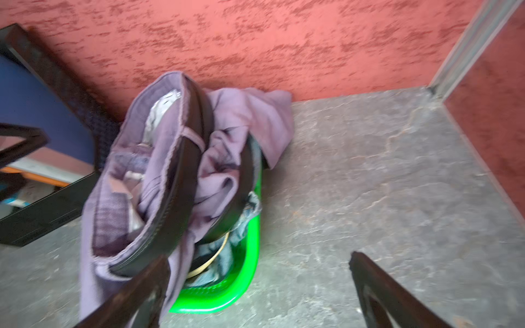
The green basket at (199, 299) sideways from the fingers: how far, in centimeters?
left 7.5

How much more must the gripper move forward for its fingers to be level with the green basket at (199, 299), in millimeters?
70

